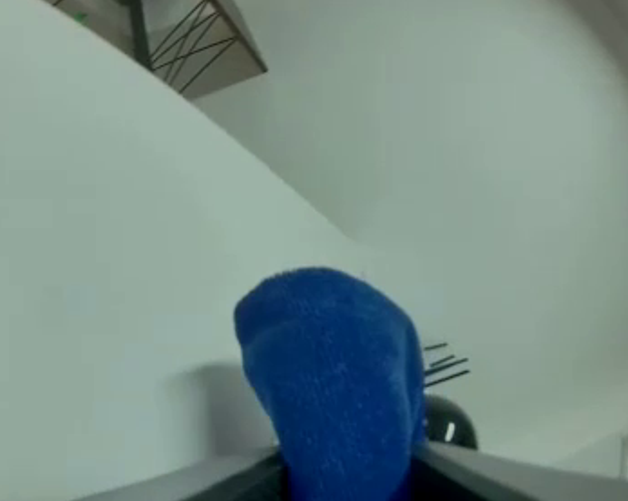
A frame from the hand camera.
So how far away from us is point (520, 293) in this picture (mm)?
895 millimetres, roughly.

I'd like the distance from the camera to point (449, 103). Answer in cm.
It's roughly 102.7 centimetres from the lens.

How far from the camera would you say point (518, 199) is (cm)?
It's roughly 93.0 centimetres from the lens.

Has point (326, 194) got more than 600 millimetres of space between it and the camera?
Yep.

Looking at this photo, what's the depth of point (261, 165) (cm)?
Around 37.2 centimetres.

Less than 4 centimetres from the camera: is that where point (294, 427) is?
Nope.

